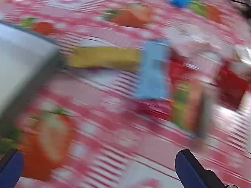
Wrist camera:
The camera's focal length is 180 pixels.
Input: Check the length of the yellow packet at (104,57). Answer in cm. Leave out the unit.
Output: 8.7
